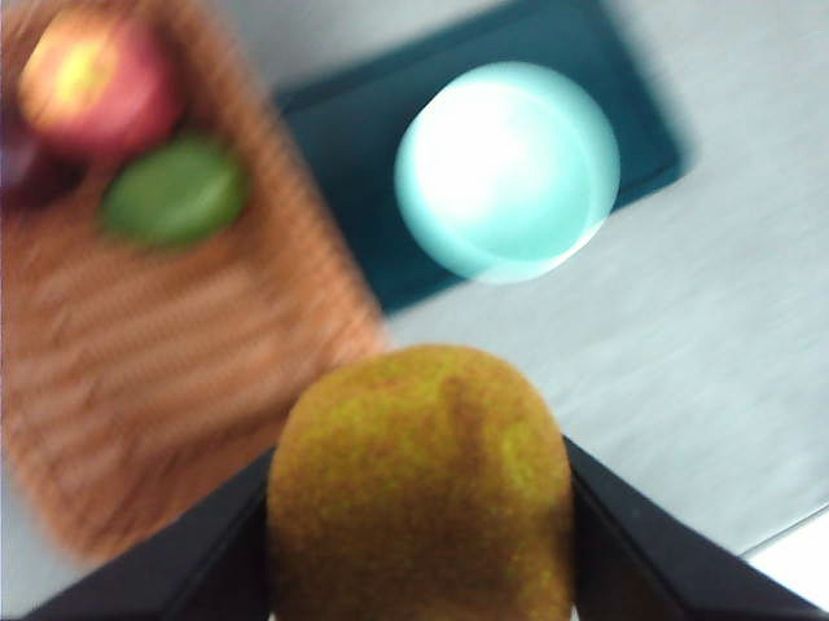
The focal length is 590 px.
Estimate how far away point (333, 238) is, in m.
0.38
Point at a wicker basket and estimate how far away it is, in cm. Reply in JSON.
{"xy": [157, 368], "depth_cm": 35.5}
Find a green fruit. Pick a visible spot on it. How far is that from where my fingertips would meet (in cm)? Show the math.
Where the fingertips would meet: at (428, 452), depth ≈ 12.3 cm
Green fruit: at (179, 193), depth ≈ 31.4 cm
Forward = object depth − fingertip depth = 31.4 − 12.3 = 19.1 cm
Right of the fingertips ≈ -13.1 cm
Down from the fingertips ≈ -9.2 cm
Distance = √(forward² + right² + down²) = √(19.1² + (-13.1)² + (-9.2)²) = 24.9 cm
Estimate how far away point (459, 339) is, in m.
0.39
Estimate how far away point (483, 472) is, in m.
0.09
